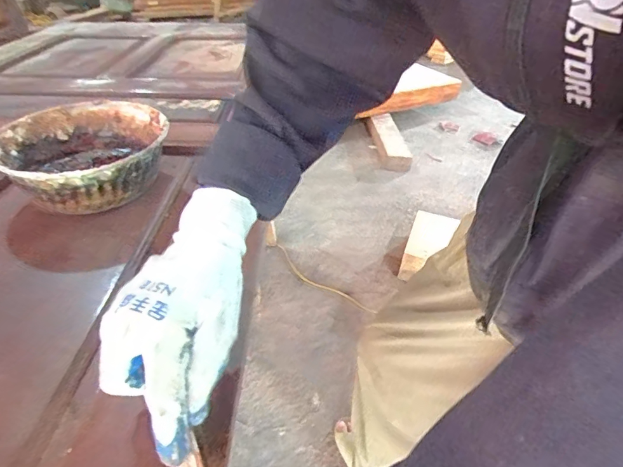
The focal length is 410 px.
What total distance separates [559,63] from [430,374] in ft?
1.663

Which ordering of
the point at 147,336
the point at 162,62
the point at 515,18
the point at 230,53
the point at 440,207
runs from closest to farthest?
the point at 515,18, the point at 147,336, the point at 162,62, the point at 230,53, the point at 440,207

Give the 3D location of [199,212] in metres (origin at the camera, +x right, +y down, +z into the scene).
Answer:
(-0.082, -0.016, 0.296)

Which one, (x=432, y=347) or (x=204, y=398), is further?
(x=432, y=347)

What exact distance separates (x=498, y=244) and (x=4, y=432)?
41.5cm

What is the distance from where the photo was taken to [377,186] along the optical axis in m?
2.112

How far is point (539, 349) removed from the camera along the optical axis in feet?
0.320

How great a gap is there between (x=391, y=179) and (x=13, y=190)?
1.826 m

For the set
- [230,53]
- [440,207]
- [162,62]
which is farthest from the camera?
[440,207]

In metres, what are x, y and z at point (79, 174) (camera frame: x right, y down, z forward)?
(-0.248, -0.063, 0.421)

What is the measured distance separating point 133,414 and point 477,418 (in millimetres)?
262

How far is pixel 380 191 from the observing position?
2081 millimetres

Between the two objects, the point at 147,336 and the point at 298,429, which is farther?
the point at 298,429

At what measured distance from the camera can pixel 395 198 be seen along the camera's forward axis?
6.575ft

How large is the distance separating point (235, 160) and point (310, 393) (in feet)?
3.179

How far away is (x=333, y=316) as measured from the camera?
134.4 centimetres

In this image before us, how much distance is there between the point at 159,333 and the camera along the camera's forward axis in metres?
0.232

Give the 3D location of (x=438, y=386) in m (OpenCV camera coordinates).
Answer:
(0.173, 0.211, 0.588)

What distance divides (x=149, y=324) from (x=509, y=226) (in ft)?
0.975

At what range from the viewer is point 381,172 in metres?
2.175

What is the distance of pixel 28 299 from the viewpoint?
371 mm

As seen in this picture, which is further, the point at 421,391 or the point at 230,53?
the point at 230,53

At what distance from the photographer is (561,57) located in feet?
0.540
